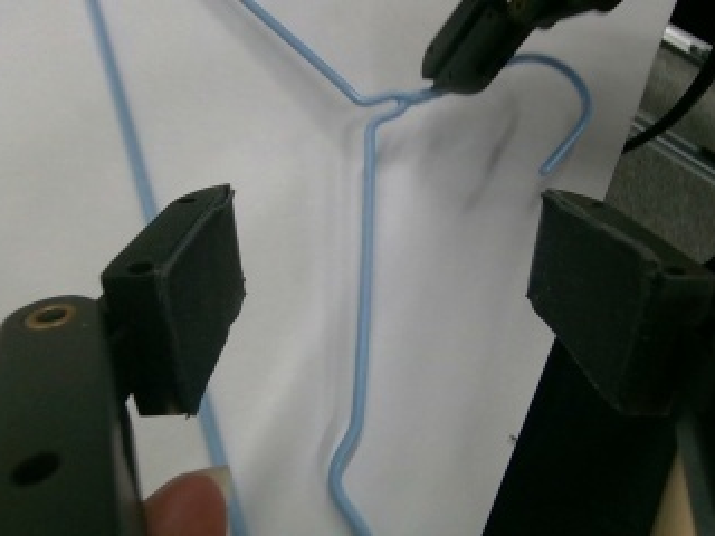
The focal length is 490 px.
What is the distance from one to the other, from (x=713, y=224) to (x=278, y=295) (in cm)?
130.0

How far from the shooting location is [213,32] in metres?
0.24

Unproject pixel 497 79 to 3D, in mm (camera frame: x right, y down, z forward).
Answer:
(78, -106, 270)

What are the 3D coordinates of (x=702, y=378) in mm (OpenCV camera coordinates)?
(52, 17, 72)

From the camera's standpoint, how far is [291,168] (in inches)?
8.64

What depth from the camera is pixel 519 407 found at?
200 mm

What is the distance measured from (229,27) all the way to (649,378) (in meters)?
0.24

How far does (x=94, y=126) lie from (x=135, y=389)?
17.0 centimetres

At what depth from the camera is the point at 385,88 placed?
250 millimetres

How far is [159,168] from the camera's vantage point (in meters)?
0.21

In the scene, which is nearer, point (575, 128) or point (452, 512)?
point (452, 512)

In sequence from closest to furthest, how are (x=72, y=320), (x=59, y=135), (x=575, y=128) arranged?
(x=72, y=320)
(x=59, y=135)
(x=575, y=128)

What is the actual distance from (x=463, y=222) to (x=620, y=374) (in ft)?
0.50

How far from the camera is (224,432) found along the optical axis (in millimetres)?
172

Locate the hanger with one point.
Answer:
[365, 257]

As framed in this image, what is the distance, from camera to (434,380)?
0.20 m

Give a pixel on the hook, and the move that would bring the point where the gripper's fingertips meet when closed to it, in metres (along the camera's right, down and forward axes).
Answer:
(588, 108), offset (0.127, -0.087, 0.167)

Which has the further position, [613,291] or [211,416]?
[211,416]

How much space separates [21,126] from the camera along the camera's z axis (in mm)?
200
